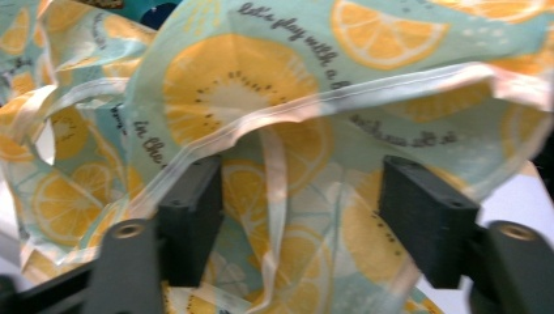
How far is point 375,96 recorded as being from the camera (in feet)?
0.275

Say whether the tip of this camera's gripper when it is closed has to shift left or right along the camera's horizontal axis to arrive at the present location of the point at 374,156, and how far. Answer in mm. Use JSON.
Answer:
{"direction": "right", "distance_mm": 25}

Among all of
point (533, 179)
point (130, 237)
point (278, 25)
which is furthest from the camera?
point (533, 179)

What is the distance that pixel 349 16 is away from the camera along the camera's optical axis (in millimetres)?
84

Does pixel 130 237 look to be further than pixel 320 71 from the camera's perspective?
No

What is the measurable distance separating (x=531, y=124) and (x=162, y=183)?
0.123 m

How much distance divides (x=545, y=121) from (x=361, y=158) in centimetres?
5.2

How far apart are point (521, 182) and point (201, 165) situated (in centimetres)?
42.2

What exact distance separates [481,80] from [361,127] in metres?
0.035

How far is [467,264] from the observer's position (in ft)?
0.229

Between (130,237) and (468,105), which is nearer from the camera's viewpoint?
(130,237)

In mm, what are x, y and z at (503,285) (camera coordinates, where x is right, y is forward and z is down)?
(43, 54, 25)

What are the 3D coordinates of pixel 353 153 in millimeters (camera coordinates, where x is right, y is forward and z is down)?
(27, 100, -1)

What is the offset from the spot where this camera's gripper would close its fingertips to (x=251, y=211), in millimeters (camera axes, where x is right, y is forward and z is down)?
(-19, 6, 16)

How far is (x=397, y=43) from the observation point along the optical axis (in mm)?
83

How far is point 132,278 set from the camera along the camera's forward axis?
0.173 ft

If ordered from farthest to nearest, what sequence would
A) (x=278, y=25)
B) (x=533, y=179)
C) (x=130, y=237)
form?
(x=533, y=179)
(x=278, y=25)
(x=130, y=237)

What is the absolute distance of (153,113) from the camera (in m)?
0.100

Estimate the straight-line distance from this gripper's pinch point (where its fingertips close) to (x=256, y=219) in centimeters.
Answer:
2.7

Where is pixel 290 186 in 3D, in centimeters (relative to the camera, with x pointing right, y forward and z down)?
(0.5, 10.9, 1.1)

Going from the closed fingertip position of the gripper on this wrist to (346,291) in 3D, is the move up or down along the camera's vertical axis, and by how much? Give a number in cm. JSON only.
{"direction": "down", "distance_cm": 4.4}

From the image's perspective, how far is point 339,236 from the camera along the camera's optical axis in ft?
0.353

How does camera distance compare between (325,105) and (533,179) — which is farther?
(533,179)

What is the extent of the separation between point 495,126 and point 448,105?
0.016 metres

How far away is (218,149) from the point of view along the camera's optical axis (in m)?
0.095

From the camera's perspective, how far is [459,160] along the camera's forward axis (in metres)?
0.091
